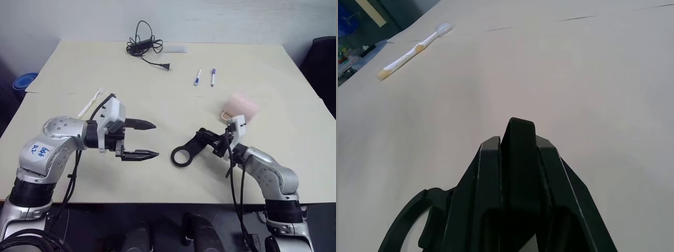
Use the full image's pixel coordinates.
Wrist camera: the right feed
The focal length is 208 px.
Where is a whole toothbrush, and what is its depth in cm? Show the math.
Position in the image: (413, 51)
Edge pixels: (378, 76), (450, 24)
Size in the image = √((450 - 378)² + (76 - 24)²) = 89 px
Physical size ≈ 19.3 cm
Depth = focal length × physical size / size in the image = 208 × 19.3 / 89 = 45.1 cm
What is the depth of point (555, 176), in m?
0.063
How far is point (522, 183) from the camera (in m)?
0.061
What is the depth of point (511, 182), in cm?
6.1
